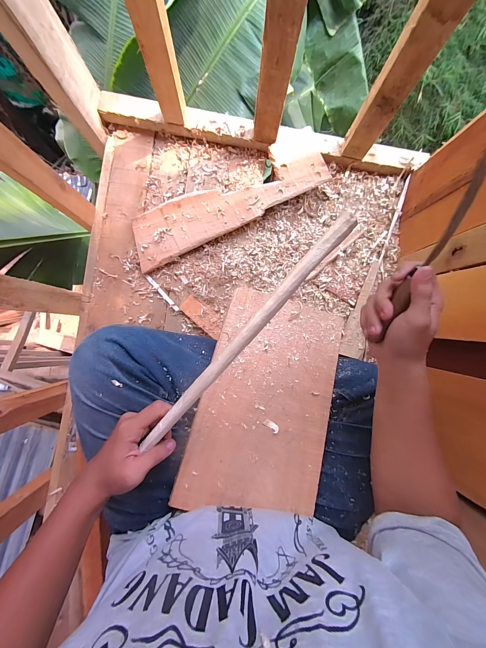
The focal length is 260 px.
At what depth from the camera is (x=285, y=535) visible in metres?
0.329

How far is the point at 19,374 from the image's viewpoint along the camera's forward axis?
5.553ft

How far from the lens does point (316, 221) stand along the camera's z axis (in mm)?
591

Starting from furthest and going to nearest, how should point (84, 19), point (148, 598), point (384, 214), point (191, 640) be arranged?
point (84, 19) > point (384, 214) > point (148, 598) > point (191, 640)

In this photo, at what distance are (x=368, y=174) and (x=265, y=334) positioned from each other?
0.486 m

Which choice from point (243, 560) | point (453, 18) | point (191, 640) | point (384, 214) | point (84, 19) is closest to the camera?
point (191, 640)

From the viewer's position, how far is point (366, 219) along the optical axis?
0.587 meters

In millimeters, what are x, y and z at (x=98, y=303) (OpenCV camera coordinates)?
(-327, -50, 583)

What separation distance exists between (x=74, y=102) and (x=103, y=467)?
0.632 m

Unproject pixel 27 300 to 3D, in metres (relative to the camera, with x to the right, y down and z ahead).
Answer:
(-0.362, -0.043, 0.435)

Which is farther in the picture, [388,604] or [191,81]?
[191,81]

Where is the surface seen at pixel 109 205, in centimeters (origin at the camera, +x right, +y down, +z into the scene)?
(-30.3, -27.4, 57.3)

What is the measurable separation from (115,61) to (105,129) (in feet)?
2.423

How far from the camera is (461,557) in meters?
0.260

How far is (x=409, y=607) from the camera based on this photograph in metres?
0.209

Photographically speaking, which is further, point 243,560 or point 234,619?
point 243,560

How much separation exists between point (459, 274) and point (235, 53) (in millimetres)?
1189

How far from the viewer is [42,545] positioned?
0.941 feet

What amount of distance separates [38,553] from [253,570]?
0.738 ft

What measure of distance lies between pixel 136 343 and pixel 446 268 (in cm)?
53.5

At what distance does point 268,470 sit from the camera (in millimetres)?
381

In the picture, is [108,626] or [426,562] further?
[426,562]

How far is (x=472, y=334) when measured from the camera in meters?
0.383
